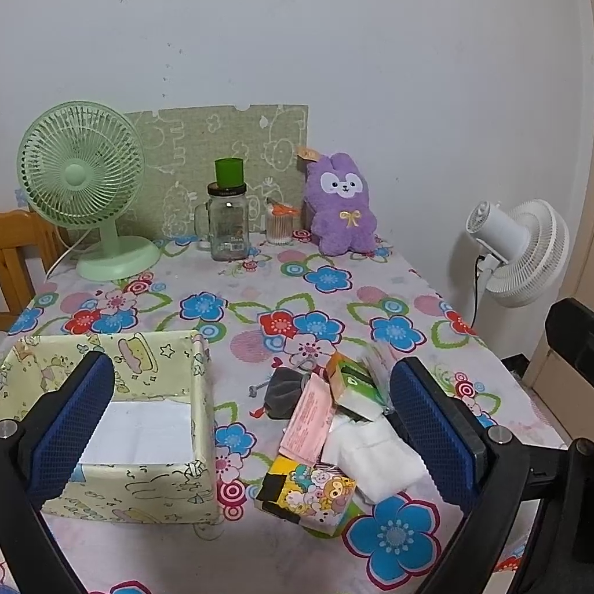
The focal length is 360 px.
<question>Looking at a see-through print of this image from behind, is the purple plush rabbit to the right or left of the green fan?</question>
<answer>left</answer>
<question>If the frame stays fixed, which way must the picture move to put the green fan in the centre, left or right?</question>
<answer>right</answer>
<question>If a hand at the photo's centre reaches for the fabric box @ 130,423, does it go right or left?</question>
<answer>left</answer>
